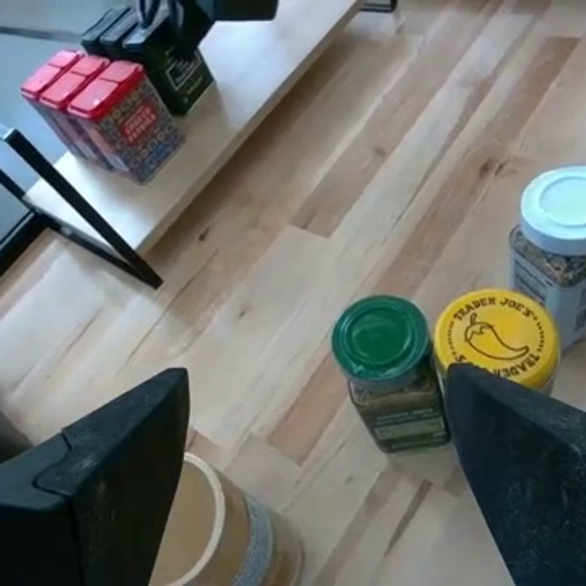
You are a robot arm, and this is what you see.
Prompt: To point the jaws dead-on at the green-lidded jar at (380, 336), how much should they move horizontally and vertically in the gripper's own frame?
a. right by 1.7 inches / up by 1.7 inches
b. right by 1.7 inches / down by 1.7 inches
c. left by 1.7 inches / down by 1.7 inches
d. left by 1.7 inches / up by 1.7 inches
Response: b. right by 1.7 inches / down by 1.7 inches

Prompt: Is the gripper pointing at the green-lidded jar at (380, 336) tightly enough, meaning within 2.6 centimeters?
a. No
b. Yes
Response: a. No

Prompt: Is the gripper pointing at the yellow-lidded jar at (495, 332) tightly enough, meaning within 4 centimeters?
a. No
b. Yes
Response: a. No

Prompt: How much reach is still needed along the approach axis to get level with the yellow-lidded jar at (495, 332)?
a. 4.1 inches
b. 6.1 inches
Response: a. 4.1 inches

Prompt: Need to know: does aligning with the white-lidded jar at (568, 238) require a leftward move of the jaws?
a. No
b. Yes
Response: a. No

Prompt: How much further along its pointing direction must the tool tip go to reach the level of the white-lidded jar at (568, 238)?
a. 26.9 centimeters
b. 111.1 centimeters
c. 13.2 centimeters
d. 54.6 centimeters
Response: c. 13.2 centimeters

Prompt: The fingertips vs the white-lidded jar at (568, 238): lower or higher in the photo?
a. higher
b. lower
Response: b. lower

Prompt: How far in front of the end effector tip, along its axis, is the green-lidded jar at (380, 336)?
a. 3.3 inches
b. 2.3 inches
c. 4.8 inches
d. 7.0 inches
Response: c. 4.8 inches

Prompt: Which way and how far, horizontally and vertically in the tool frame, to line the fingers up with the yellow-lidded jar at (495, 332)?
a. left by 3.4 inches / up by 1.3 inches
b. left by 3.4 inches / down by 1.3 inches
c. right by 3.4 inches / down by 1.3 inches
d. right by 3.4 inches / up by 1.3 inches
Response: c. right by 3.4 inches / down by 1.3 inches

